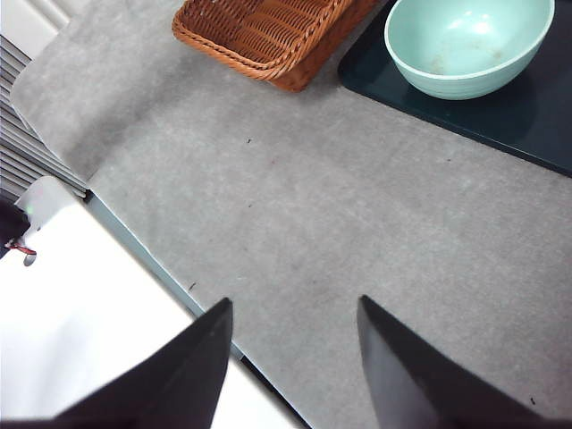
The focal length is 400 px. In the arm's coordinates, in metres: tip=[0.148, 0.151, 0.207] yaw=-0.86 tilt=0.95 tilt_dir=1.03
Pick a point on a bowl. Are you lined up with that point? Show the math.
Bowl: at (467, 44)
Where the gripper would land if lowered vertically: (403, 383)
Offset right in the picture ≈ 0.094 m
Offset up in the picture ≈ 0.278 m
Picture right, in the arm's axes = (cos(yaw), sin(yaw)) = (cos(-0.86), sin(-0.86)) = (0.652, -0.758)
Picture up, in the arm's axes = (-sin(yaw), cos(yaw)) = (0.758, 0.652)
Move = offset right × picture right + offset up × picture up = 0.094 × (0.652, -0.758) + 0.278 × (0.758, 0.652) = (0.272, 0.110) m
Goal = tip + move = (0.148, 0.151) + (0.272, 0.110) = (0.420, 0.261) m
Length of the move = √(0.272² + 0.110²) = 0.293 m
Lined up (within 0.02 m)? 0.293 ≥ 0.02, so no
